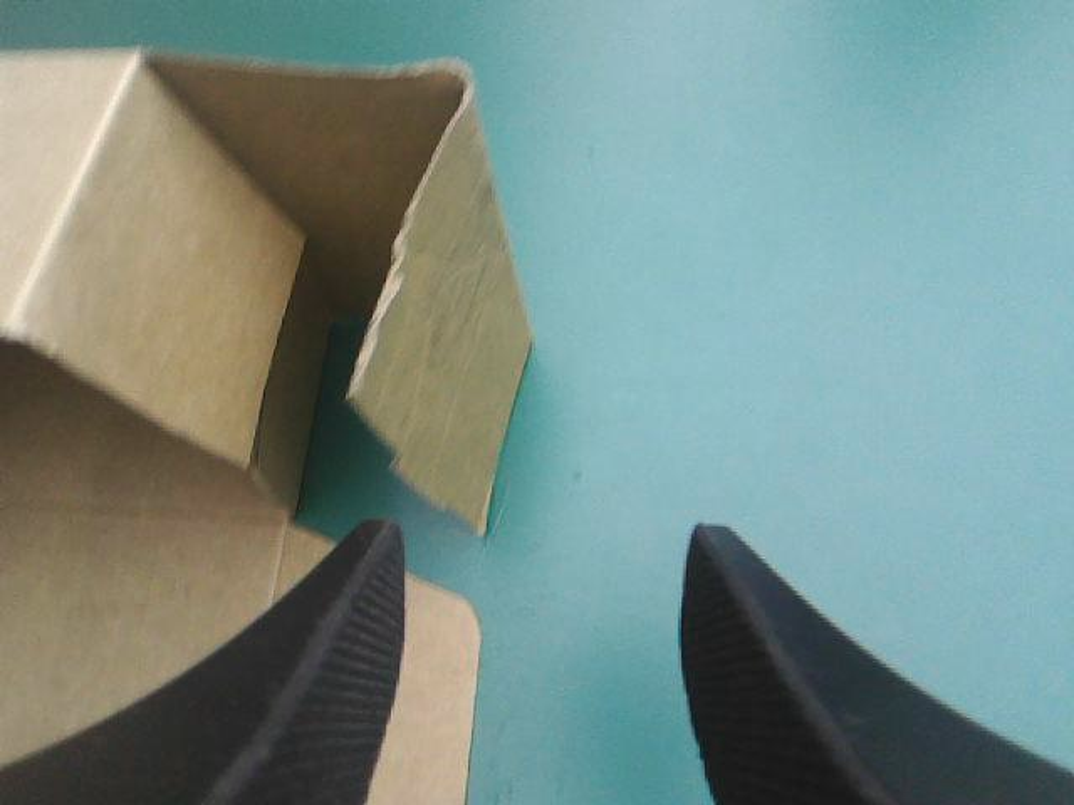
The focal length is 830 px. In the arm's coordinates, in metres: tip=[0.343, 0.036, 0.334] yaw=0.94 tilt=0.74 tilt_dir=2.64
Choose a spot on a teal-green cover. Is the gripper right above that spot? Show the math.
Teal-green cover: pixel (806, 254)
Going straight down, the gripper lands at: (599, 649)
Offset right in the image: about 0.104 m
Offset up in the image: about 0.186 m
Image right, in the arm's axes = (cos(yaw), sin(yaw)) = (cos(0.94), sin(0.94)) = (0.590, 0.808)
Image up, in the arm's axes = (-sin(yaw), cos(yaw)) = (-0.808, 0.590)
Move = offset right * image right + offset up * image up = 0.104 * (0.590, 0.808) + 0.186 * (-0.808, 0.590) = (-0.089, 0.194) m
Target = tip + move = (0.343, 0.036) + (-0.089, 0.194) = (0.254, 0.230) m
Length of the move = sqrt((-0.089)^2 + 0.194^2) = 0.213 m
Lined up (within 0.02 m)? 0.213 >= 0.02, so no
